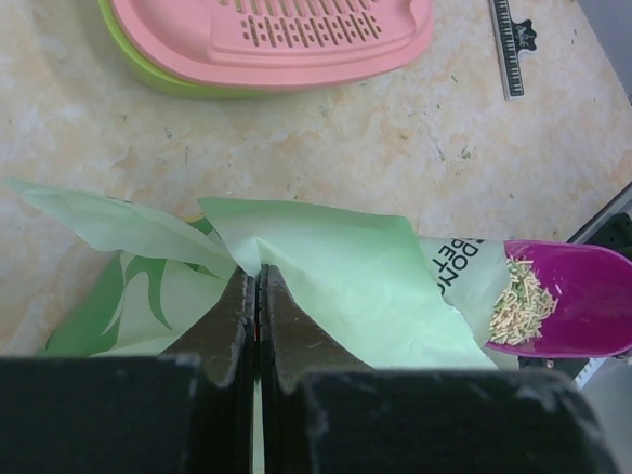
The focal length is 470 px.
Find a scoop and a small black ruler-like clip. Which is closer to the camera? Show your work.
Scoop: at (614, 305), depth ≈ 25.0 cm
Small black ruler-like clip: at (514, 35), depth ≈ 55.1 cm
Comparison: 25.0 < 55.1
Closer: scoop
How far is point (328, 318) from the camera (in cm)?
16.4
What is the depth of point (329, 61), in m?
0.35
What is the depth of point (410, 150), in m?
0.48
